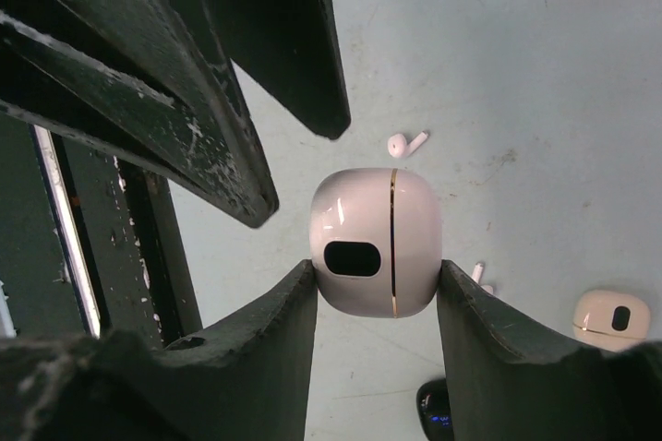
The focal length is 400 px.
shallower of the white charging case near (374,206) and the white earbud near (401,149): the white charging case
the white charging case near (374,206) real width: 4 centimeters
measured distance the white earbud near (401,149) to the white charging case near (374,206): 18 centimeters
